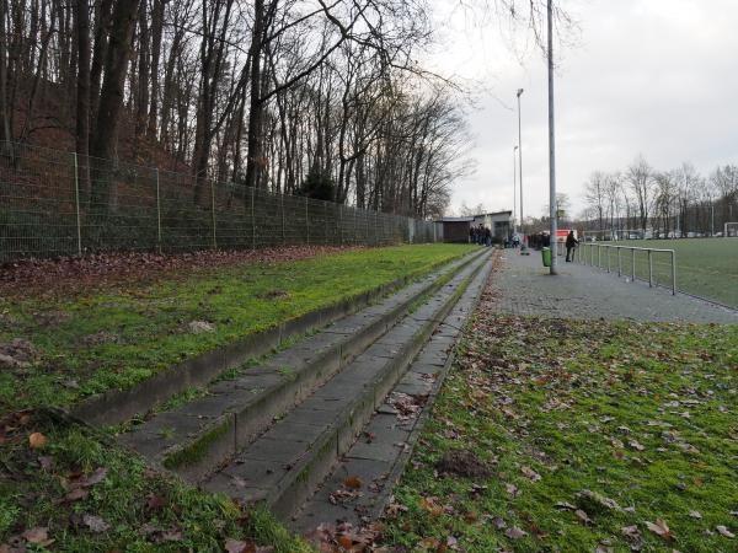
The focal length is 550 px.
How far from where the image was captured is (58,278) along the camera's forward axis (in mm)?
8094

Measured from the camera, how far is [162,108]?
966 inches

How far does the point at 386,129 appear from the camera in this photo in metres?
29.2

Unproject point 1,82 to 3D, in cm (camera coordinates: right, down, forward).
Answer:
(-992, -524, 1489)

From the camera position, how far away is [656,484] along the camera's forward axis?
11.8ft

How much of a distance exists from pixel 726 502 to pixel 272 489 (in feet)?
9.08

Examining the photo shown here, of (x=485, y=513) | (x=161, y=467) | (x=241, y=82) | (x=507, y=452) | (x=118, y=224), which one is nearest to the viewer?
(x=161, y=467)

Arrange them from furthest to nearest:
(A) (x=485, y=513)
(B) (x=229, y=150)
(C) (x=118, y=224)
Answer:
(B) (x=229, y=150) → (C) (x=118, y=224) → (A) (x=485, y=513)

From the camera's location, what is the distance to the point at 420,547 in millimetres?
2695

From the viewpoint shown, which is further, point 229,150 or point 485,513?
point 229,150

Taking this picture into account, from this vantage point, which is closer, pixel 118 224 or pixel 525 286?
pixel 118 224

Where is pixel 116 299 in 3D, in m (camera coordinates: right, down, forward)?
(-2.84, 0.26, 6.19)

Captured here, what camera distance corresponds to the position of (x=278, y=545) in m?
2.25

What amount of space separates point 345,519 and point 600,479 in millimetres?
1856

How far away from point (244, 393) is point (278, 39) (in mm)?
21247

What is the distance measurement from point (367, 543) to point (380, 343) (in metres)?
3.76

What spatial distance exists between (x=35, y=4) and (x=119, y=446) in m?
20.7

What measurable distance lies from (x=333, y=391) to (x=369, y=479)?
119cm

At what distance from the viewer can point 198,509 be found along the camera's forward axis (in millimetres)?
2256

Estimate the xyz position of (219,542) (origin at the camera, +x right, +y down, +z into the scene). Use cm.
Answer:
(-58, 104, 214)

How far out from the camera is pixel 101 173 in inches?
410

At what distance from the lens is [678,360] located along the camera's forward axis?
6930 millimetres

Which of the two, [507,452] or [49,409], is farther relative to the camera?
[507,452]
